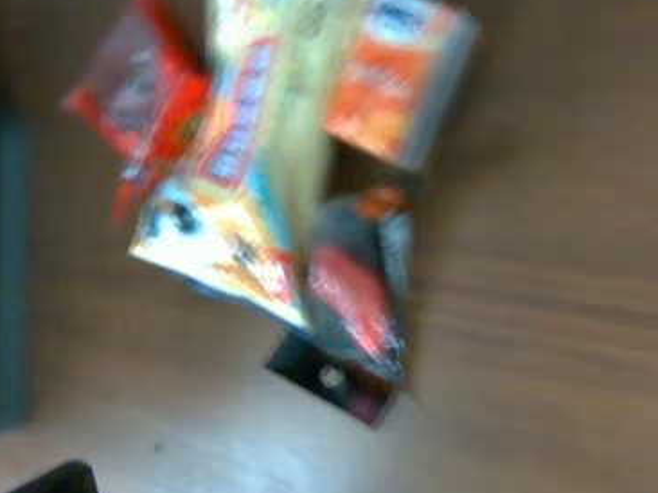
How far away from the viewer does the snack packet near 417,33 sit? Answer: Close to 26.9 cm.
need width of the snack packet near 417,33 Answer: 5.4 cm wide.
